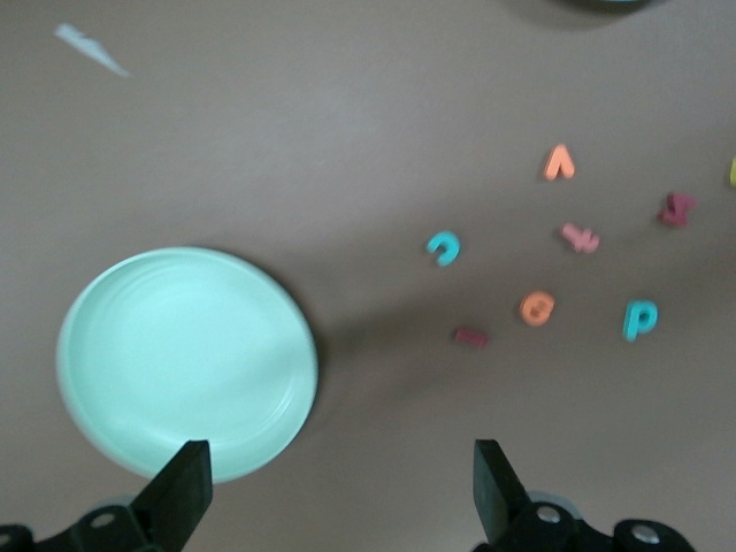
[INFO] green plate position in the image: (184, 362)
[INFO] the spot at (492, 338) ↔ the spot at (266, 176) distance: 9.1 in.
